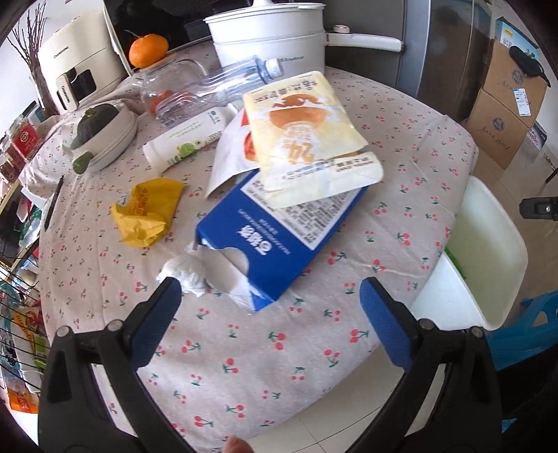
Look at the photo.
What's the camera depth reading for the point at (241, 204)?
17 centimetres

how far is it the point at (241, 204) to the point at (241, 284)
6 centimetres

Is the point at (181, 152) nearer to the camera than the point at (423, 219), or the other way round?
The point at (423, 219)

